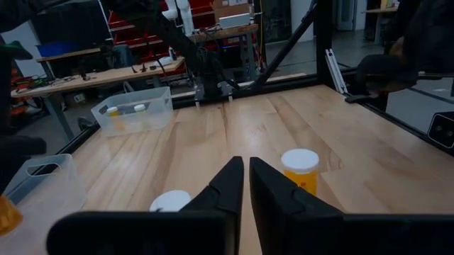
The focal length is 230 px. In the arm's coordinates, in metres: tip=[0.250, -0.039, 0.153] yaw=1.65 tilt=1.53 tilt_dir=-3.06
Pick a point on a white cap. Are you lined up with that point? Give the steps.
White cap: at (300, 159)
Spot straight below the gripper: below the picture
Offset right in the picture ≈ 0.066 m
Offset up in the picture ≈ 0.156 m
Picture right, in the arm's axes = (cos(yaw), sin(yaw)) = (cos(1.65), sin(1.65)) = (-0.079, 0.997)
Picture up, in the arm's axes = (-sin(yaw), cos(yaw)) = (-0.997, -0.079)
Move = offset right · picture right + offset up · picture up = 0.066 · (-0.079, 0.997) + 0.156 · (-0.997, -0.079) = (-0.161, 0.053) m
Target = tip + move = (0.250, -0.039) + (-0.161, 0.053) = (0.089, 0.014) m
Distance to move = √((-0.161)² + 0.053²) = 0.169 m
Lined up (within 0.02 m)? 0.169 ≥ 0.02, so no
